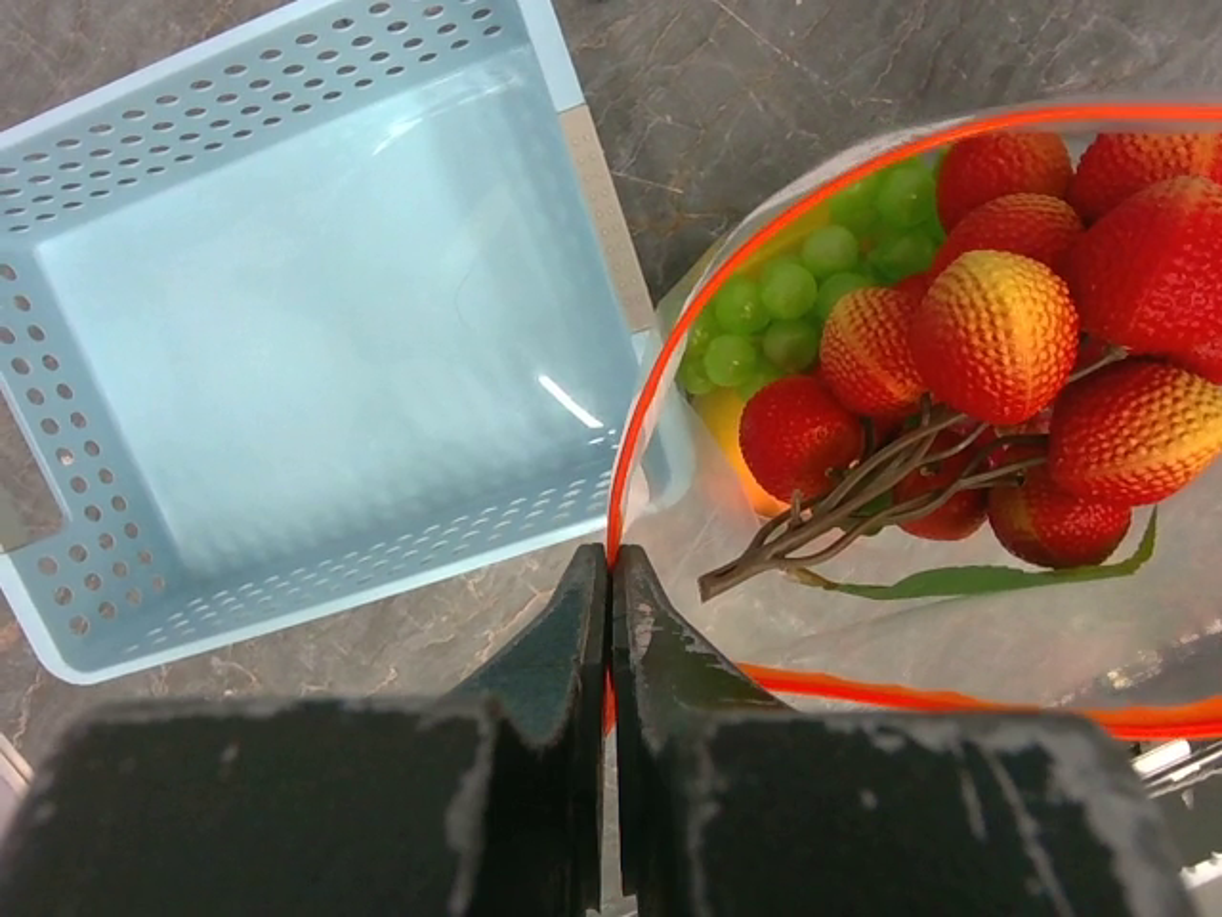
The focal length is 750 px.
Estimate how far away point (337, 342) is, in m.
0.356
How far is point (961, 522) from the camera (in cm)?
21.4
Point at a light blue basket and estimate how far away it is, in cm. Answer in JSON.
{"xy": [316, 344], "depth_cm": 35.8}
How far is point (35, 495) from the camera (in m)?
0.388
